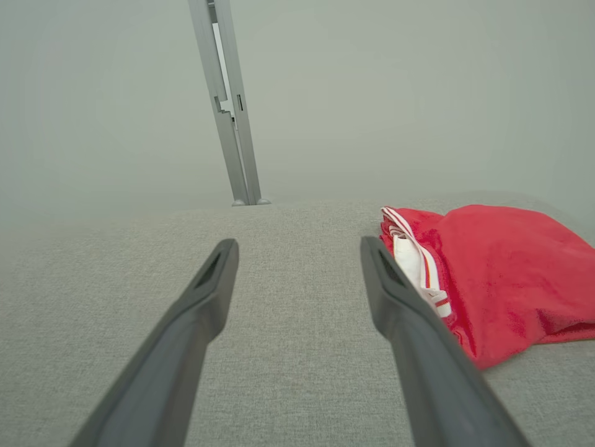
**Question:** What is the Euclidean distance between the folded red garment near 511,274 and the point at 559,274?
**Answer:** 0.039 m

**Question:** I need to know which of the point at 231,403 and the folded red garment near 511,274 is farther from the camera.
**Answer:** the folded red garment near 511,274

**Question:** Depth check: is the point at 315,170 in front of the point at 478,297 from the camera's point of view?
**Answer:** no

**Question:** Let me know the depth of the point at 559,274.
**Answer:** 0.271 m

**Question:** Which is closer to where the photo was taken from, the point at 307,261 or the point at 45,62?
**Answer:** the point at 307,261

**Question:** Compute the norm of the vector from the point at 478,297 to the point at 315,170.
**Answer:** 0.565 m

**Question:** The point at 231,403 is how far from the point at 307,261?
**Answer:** 0.166 m

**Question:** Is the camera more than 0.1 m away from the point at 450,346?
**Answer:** no

